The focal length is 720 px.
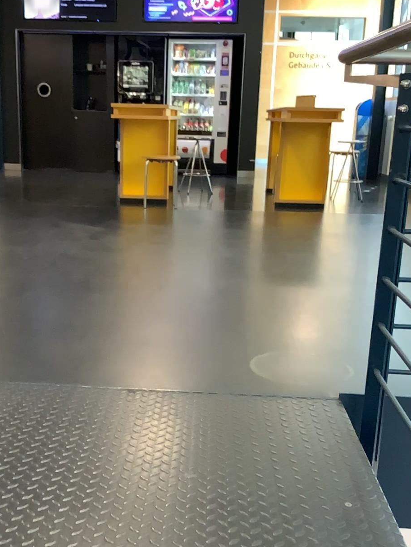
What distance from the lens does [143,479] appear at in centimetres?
166

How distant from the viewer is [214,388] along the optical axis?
2253 millimetres

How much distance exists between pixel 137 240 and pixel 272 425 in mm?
2875

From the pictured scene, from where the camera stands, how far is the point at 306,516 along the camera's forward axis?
5.00ft

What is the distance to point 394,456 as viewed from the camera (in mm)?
2169

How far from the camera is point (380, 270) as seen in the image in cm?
201

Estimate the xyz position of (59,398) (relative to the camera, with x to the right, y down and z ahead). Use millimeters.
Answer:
(-433, 373, 2113)

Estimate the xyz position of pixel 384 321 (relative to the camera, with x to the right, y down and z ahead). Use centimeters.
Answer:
(49, 13, 203)

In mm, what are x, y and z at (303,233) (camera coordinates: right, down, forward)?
(669, -274, 5059)

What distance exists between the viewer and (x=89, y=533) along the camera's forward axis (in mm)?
1422

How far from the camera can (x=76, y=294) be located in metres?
3.32

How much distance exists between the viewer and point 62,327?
2.80 m

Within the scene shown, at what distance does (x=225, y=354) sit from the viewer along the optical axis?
2570 mm

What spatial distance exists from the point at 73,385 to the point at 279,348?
811 mm
